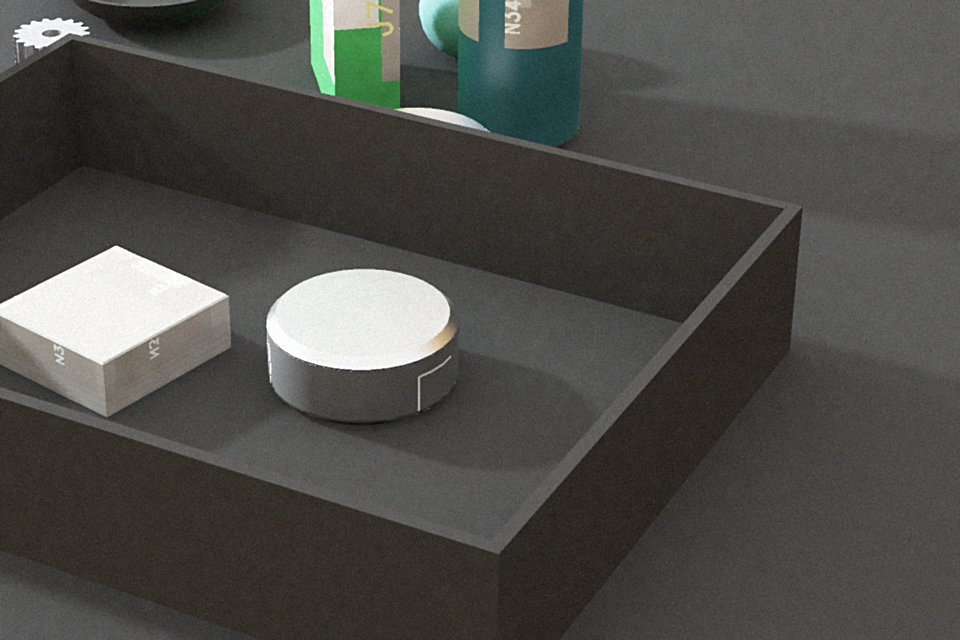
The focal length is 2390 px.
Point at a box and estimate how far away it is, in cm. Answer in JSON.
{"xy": [112, 330], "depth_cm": 105.3}
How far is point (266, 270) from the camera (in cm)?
116.0
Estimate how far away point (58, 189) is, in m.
1.231
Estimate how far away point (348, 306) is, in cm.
106.1
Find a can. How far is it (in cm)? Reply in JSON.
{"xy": [363, 347], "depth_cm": 103.0}
